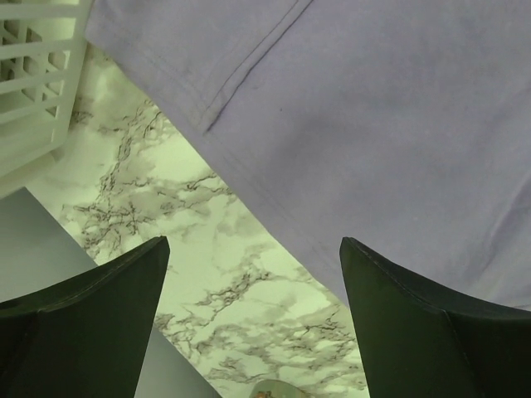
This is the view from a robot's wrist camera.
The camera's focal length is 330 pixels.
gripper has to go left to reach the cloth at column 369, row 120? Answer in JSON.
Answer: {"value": false}
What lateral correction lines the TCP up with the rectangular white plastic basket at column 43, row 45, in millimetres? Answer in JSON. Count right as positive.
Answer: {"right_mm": -129}
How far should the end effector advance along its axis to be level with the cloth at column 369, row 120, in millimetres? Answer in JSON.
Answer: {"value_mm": 90}
